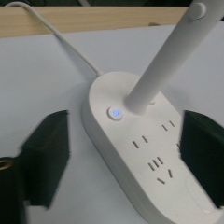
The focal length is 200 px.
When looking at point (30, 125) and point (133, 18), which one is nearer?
point (30, 125)

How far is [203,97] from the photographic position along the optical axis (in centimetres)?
32.7

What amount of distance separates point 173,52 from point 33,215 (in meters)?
0.16

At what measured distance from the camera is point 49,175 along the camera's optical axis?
0.07 m

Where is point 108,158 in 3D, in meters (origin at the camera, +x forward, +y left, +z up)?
(0.192, 0.003, -0.044)

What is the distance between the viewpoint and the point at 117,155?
18.0cm

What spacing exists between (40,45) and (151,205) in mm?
225

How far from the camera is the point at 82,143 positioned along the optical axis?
20.3 centimetres

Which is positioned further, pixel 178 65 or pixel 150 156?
pixel 150 156

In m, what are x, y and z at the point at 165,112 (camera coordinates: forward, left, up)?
(0.228, -0.060, -0.001)

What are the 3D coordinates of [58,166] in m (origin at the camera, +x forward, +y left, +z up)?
(0.081, 0.022, -0.022)

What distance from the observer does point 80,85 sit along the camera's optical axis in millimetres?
245

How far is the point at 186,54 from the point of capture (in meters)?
0.15

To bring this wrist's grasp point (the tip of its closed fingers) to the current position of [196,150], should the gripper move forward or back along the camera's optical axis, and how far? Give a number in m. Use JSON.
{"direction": "back", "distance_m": 0.024}

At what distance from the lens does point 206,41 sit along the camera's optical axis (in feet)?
1.50

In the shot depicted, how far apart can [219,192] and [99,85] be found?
160 mm

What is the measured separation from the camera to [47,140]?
0.07m

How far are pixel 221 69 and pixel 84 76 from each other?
11.71 inches

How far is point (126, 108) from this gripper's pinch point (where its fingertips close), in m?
0.10

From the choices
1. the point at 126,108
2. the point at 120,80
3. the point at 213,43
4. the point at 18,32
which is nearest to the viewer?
the point at 126,108

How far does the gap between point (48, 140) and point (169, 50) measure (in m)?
0.12

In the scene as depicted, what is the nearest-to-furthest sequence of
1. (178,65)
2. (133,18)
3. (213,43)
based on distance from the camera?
(178,65) < (133,18) < (213,43)

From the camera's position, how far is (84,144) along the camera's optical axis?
0.668ft

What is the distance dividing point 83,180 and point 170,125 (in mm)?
107

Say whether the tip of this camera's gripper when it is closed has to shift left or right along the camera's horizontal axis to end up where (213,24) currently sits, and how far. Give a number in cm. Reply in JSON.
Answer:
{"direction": "right", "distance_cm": 5.8}

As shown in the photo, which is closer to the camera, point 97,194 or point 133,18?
point 97,194

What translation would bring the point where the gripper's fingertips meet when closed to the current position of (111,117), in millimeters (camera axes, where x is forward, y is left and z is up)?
(82, 8, 2)
